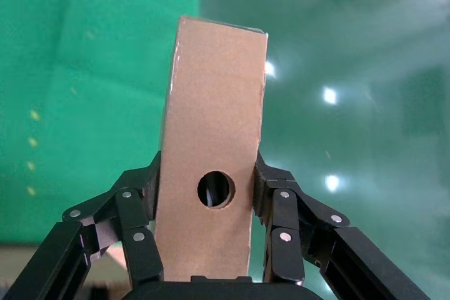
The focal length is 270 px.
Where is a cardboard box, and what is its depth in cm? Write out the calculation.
Pixel: (212, 109)
Edges: (161, 147), (256, 155)
Size in pixels = sqrt((256 - 161)^2 + (155 - 147)^2) = 95 px
Real size: about 5.0 cm
Distance = focal length * real size / size in pixels = 270 * 5.0 / 95 = 14.2 cm
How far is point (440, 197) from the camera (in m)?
1.109
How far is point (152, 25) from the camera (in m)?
0.668
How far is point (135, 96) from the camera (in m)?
0.623
